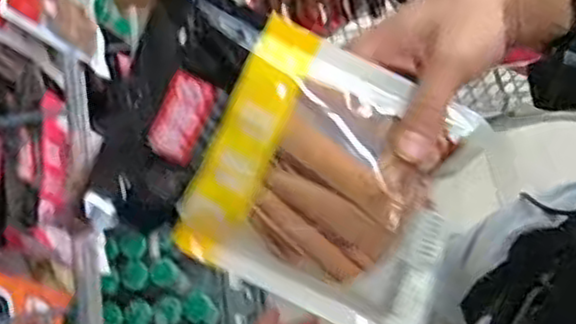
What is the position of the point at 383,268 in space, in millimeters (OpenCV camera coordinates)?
(51, 57, 394)

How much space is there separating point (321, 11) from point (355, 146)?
0.802m

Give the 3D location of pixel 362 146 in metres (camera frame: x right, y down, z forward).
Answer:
(0.041, -0.009, 0.398)

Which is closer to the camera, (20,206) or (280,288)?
(280,288)

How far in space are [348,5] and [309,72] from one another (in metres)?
0.792

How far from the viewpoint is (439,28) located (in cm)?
39.2

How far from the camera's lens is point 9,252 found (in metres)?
0.636

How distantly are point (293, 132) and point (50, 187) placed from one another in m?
0.333

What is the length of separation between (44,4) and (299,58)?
0.394 meters

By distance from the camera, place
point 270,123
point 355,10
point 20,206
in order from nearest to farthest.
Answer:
point 270,123 < point 20,206 < point 355,10

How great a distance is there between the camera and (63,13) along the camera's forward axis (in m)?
0.724

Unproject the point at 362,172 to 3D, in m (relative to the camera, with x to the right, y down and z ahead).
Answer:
(0.040, 0.005, 0.388)

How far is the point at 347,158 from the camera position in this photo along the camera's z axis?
1.281 feet

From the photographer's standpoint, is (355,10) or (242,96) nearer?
(242,96)

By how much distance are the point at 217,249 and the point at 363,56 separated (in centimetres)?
13.3

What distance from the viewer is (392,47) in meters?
0.402

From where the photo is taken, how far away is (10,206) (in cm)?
62.7

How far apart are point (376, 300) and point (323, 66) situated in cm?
13.0

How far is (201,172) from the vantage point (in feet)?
1.272

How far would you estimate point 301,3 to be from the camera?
3.805 ft

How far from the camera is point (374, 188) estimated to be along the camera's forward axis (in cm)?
38.4

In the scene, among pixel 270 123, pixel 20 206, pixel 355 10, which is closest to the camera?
pixel 270 123

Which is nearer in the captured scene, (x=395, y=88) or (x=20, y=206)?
(x=395, y=88)
